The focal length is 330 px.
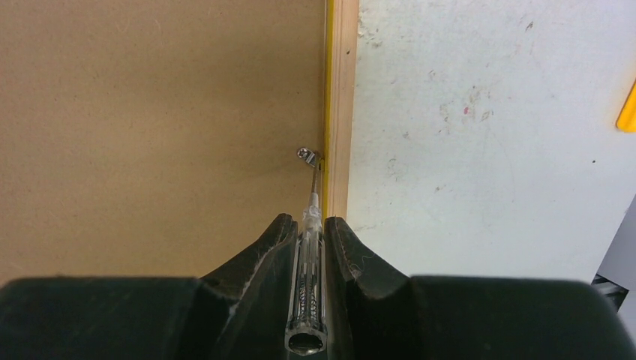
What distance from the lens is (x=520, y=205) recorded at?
0.309m

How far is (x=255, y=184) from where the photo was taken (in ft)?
0.705

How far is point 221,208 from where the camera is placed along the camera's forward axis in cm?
21.4

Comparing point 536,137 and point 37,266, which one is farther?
point 536,137

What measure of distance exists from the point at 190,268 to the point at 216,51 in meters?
0.144

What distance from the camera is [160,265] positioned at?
0.216 metres

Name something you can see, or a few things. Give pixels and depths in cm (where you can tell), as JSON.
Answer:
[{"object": "clear-handled screwdriver", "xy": [308, 300]}, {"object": "backing", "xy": [150, 112], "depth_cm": 17.9}]

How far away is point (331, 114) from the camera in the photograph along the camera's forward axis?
21.4 centimetres

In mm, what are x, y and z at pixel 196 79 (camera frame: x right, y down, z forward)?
(-66, -56, 179)

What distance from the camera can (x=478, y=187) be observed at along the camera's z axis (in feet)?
0.934

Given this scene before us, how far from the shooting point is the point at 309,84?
0.659 feet

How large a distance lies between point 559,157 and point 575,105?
49mm

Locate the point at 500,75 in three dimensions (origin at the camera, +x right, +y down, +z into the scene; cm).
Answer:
(14.1, -8.0, 24.6)

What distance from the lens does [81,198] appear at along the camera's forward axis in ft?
0.610

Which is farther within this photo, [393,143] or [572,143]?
[572,143]

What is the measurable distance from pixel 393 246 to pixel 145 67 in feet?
0.740

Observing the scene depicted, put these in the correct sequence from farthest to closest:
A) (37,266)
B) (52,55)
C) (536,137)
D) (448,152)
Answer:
(536,137)
(448,152)
(37,266)
(52,55)

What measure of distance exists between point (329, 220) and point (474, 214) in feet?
0.722
